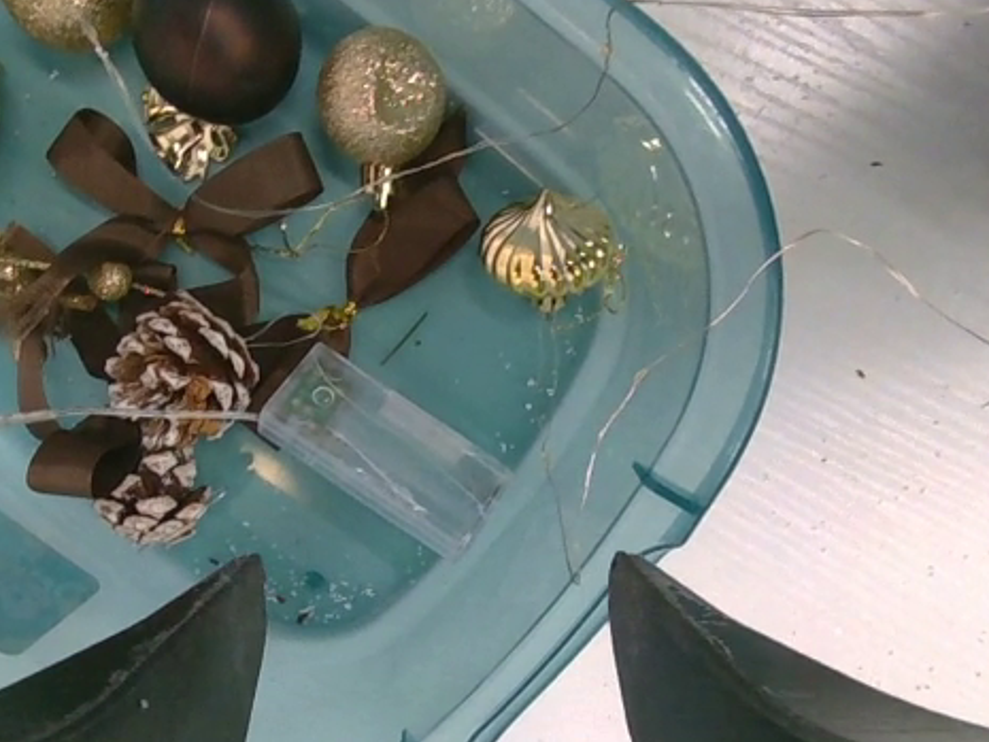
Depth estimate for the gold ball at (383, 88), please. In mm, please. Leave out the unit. 234
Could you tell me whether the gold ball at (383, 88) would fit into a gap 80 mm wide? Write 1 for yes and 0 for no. 1
